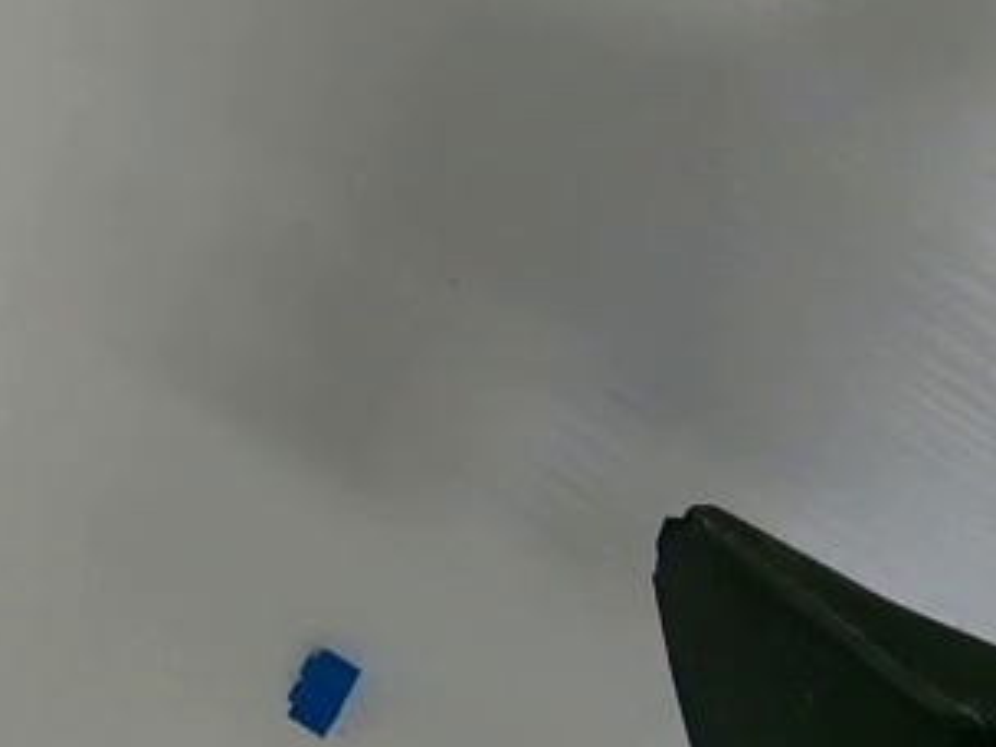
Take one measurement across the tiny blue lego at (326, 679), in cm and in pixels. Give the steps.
Physical size ≈ 1.7 cm
Edge pixels: (303, 724), (340, 655)
Size in pixels = sqrt((340 - 303)^2 + (724 - 655)^2) = 78 px
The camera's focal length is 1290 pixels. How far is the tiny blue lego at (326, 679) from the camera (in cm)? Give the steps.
Depth = focal length * physical size / size in pixels = 1290 * 1.7 / 78 = 28.1 cm
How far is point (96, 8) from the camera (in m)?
0.253
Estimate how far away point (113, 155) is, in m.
0.262
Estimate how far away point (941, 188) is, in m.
0.205
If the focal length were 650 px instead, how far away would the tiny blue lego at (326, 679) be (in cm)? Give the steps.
Depth = focal length * physical size / size in pixels = 650 * 1.7 / 78 = 14.2 cm
